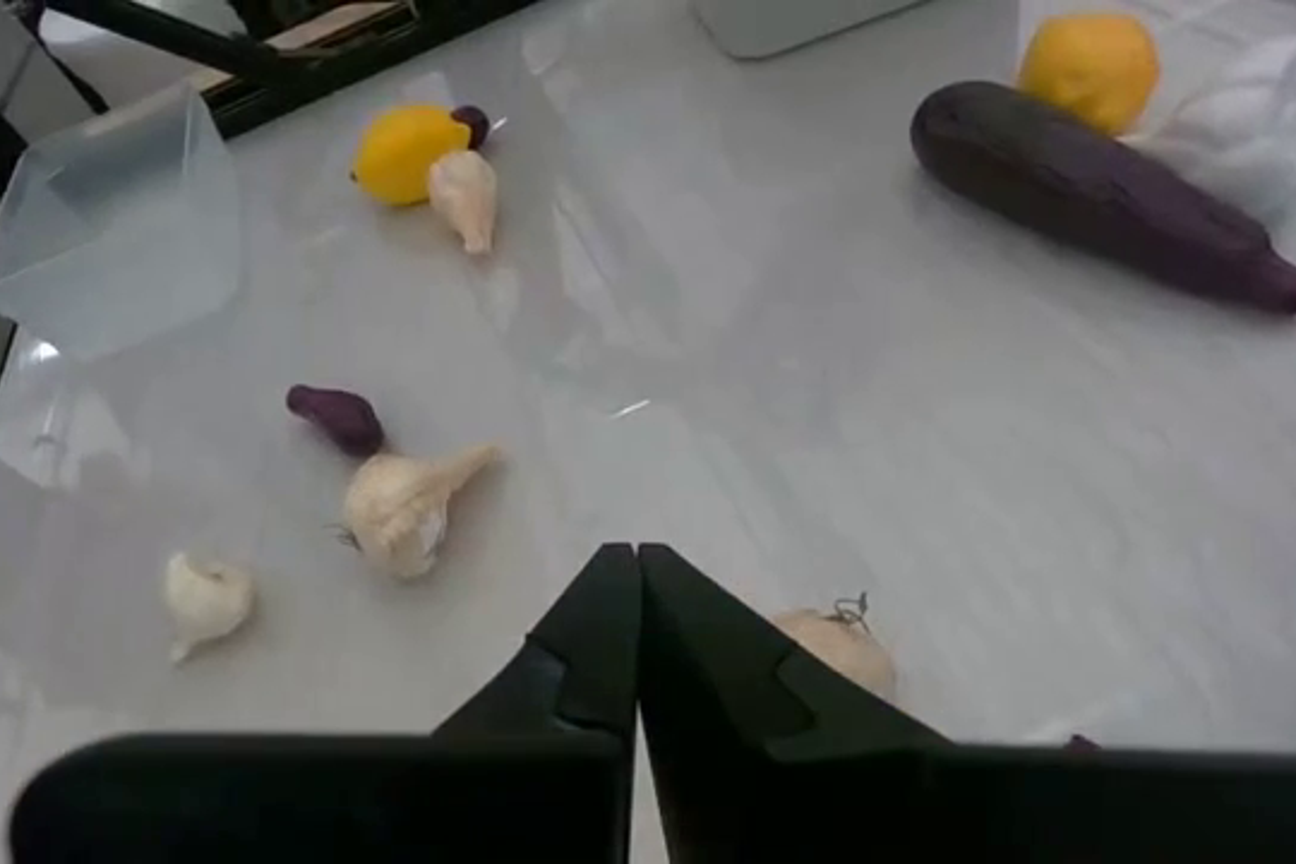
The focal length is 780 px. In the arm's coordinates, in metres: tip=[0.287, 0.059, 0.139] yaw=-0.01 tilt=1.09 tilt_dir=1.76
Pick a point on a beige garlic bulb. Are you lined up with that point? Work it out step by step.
Beige garlic bulb: at (834, 634)
Going straight down, the gripper lands at: (782, 813)
Gap right in the picture: about 0.024 m
Gap up in the picture: about 0.033 m
Picture right, in the arm's axes = (cos(yaw), sin(yaw)) = (cos(-0.01), sin(-0.01)) = (1.000, -0.010)
Picture up, in the arm's axes = (-sin(yaw), cos(yaw)) = (0.010, 1.000)
Move = gap right * picture right + gap up * picture up = 0.024 * (1.000, -0.010) + 0.033 * (0.010, 1.000) = (0.024, 0.033) m
Target = tip + move = (0.287, 0.059) + (0.024, 0.033) = (0.311, 0.092) m
Distance to move = sqrt(0.024^2 + 0.033^2) = 0.041 m
Lined up (within 0.02 m)? 0.041 >= 0.02, so no
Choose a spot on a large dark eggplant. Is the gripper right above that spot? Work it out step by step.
Large dark eggplant: at (1009, 152)
Going straight down, the gripper lands at: (782, 813)
Gap right in the picture: about 0.132 m
Gap up in the picture: about 0.228 m
Picture right, in the arm's axes = (cos(yaw), sin(yaw)) = (cos(-0.01), sin(-0.01)) = (1.000, -0.010)
Picture up, in the arm's axes = (-sin(yaw), cos(yaw)) = (0.010, 1.000)
Move = gap right * picture right + gap up * picture up = 0.132 * (1.000, -0.010) + 0.228 * (0.010, 1.000) = (0.134, 0.227) m
Target = tip + move = (0.287, 0.059) + (0.134, 0.227) = (0.421, 0.286) m
Distance to move = sqrt(0.134^2 + 0.227^2) = 0.264 m
Lined up (within 0.02 m)? 0.264 >= 0.02, so no
